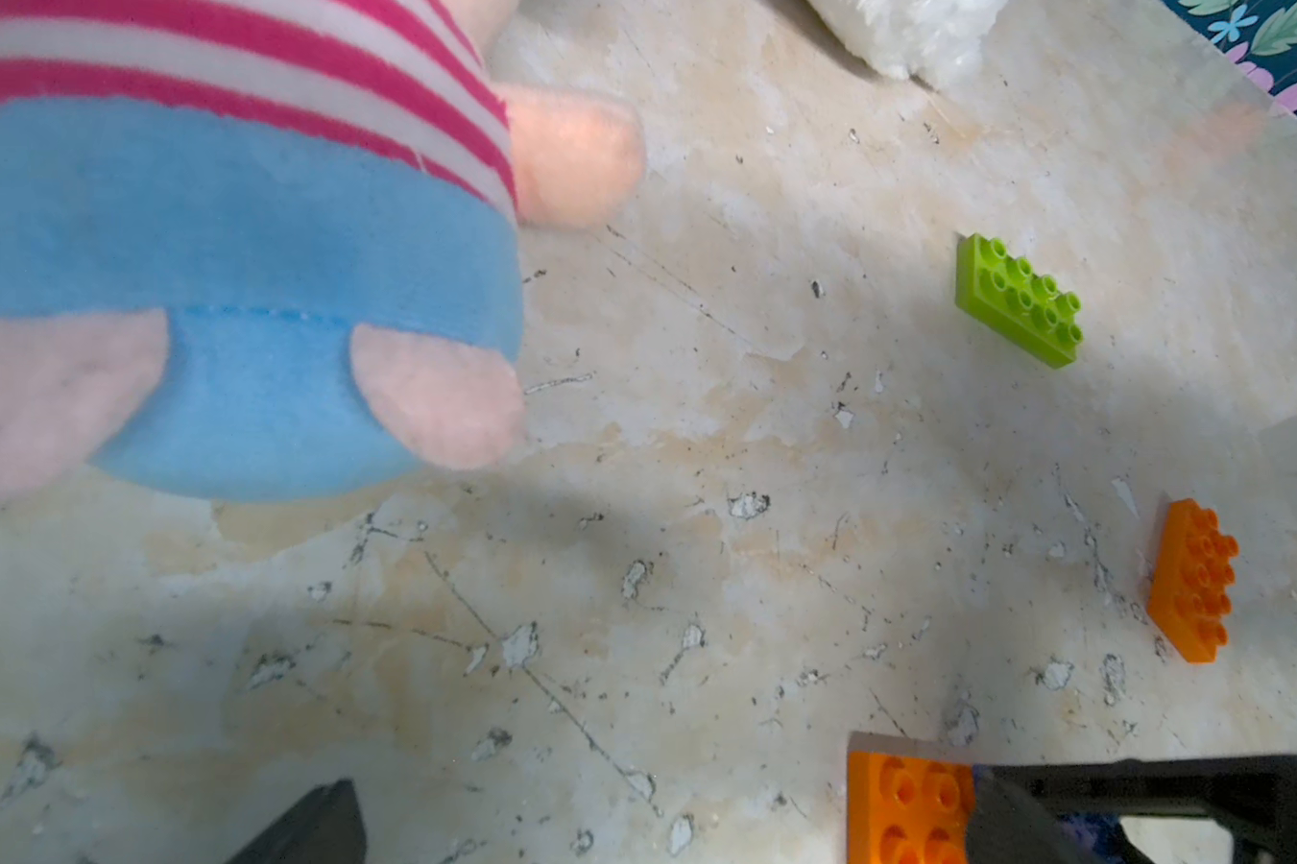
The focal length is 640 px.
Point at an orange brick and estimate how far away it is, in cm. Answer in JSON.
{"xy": [1189, 603], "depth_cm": 26.8}
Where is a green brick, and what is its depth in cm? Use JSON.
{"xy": [1010, 299], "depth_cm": 27.1}
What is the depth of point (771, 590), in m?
0.189
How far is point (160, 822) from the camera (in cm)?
11.6
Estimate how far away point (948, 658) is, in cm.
21.4
